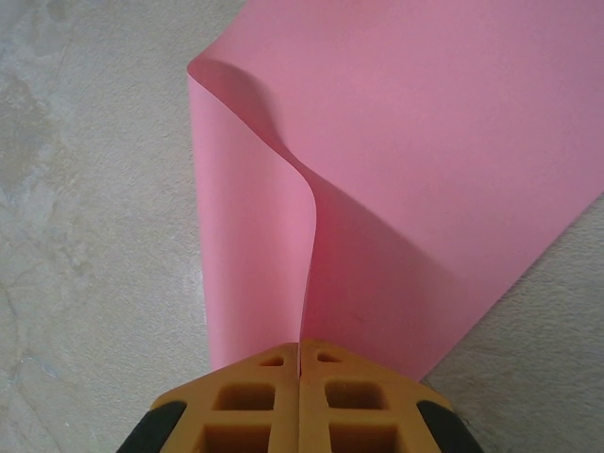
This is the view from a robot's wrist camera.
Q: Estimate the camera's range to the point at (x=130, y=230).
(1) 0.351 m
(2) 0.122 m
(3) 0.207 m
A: 2
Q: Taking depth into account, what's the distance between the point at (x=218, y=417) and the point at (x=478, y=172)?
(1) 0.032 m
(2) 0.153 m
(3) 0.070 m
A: 3
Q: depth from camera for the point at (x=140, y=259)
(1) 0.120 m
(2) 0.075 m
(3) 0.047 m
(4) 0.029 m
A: 1
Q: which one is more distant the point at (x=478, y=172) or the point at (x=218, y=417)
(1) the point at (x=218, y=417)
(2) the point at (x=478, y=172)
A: 2
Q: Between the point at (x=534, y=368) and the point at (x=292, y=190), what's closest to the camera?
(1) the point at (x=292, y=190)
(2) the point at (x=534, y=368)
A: 2
